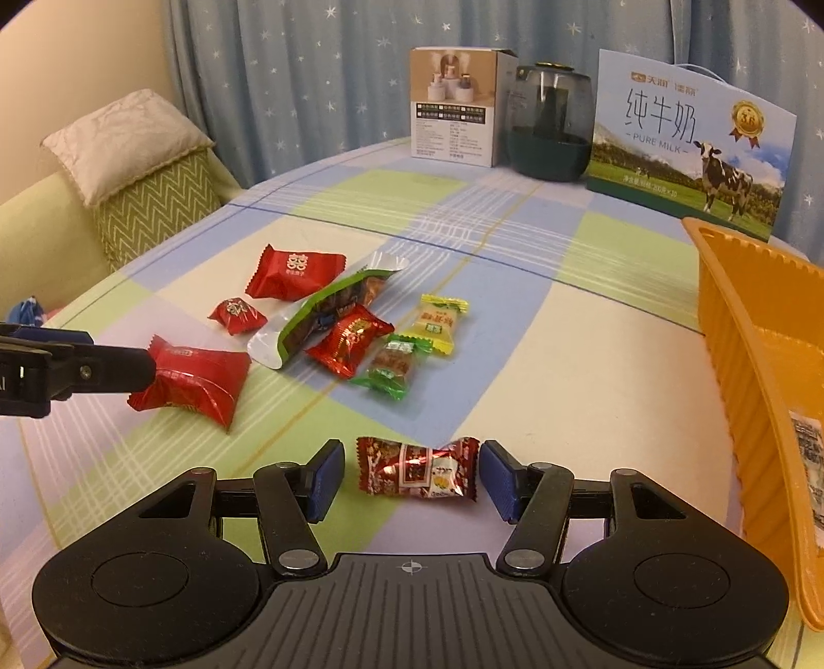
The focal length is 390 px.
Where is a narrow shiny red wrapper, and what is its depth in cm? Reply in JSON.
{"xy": [393, 468], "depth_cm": 15.5}
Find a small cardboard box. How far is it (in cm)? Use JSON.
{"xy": [459, 89], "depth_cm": 45.4}
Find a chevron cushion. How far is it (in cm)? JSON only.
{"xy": [175, 196], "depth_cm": 87.7}
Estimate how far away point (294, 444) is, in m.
0.18
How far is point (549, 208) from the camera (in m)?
0.39
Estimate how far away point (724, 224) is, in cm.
35.7
